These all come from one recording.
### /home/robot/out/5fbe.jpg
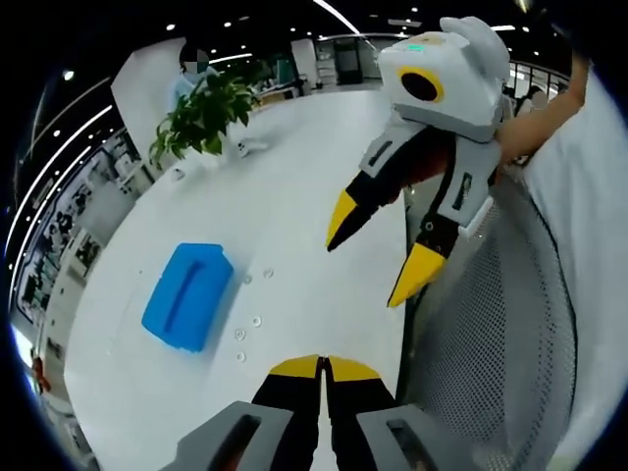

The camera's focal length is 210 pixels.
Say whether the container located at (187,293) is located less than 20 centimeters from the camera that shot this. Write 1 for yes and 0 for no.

0

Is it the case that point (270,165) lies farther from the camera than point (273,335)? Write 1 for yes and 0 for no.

1

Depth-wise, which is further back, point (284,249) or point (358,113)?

point (358,113)

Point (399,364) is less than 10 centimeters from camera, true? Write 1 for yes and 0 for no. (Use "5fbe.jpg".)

0

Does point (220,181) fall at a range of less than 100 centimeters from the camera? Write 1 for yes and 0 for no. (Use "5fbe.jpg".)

1

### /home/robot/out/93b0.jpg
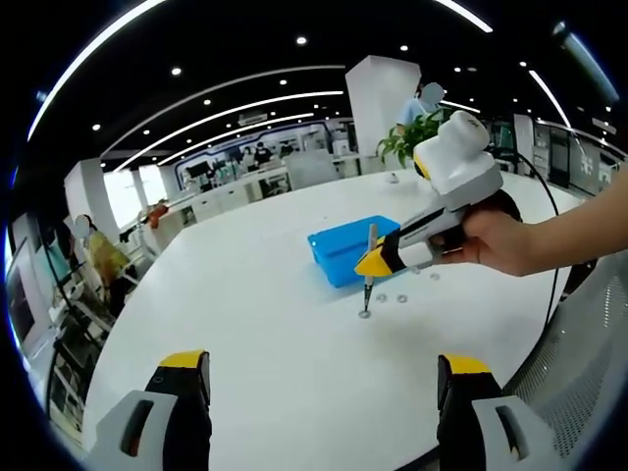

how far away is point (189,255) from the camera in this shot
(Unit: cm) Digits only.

58.6

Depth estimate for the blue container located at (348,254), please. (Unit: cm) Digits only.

40.5

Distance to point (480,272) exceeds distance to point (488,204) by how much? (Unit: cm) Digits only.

14.8

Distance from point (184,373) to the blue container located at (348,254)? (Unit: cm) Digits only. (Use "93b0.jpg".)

36.1

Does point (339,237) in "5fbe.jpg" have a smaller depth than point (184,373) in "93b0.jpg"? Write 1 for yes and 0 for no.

0

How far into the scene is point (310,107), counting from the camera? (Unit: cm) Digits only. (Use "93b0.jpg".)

441.3

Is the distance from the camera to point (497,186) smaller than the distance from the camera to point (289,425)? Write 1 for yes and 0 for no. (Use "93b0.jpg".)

1

